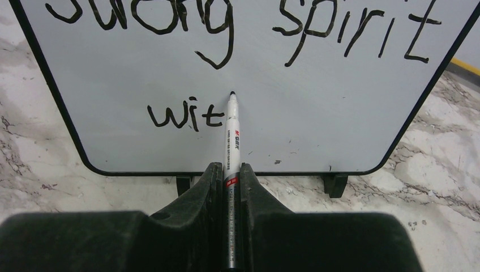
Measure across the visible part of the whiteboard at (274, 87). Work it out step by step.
Physical size ≈ 29.7 cm
Opposite edges: (50, 87), (432, 87)
Apparent size = 432 − 50 = 382 px
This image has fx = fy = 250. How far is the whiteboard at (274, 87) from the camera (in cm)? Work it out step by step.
Distance from the camera = focal length × physical size ÷ apparent size = 250 × 29.7 ÷ 382 = 19.4 cm
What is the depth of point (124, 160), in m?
0.23
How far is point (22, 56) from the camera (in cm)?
28.3
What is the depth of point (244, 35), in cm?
16.5
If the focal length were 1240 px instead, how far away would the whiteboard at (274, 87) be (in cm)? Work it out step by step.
Distance from the camera = focal length × physical size ÷ apparent size = 1240 × 29.7 ÷ 382 = 96.4 cm
